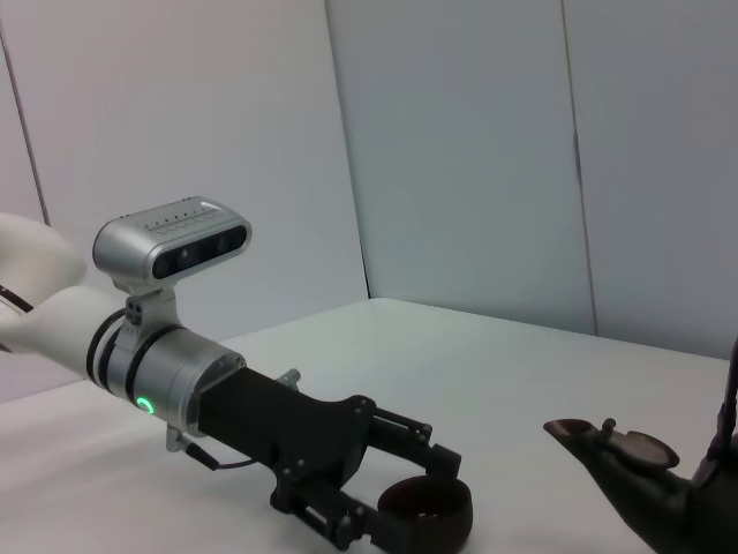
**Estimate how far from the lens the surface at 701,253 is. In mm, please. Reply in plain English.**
In this image, the depth of the surface at 701,253 is roughly 606 millimeters.

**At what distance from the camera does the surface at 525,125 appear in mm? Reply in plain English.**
Seen from the camera, the surface at 525,125 lies at a depth of 730 millimeters.

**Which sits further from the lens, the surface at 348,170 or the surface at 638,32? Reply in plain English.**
In this photo, of the surface at 638,32 and the surface at 348,170, the more distant one is the surface at 348,170.

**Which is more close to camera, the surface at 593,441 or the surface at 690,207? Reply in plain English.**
Weighing the surface at 593,441 against the surface at 690,207 for camera distance, the nearer is the surface at 593,441.

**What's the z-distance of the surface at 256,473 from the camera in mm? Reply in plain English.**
The estimated depth of the surface at 256,473 from the camera is 501 millimeters.

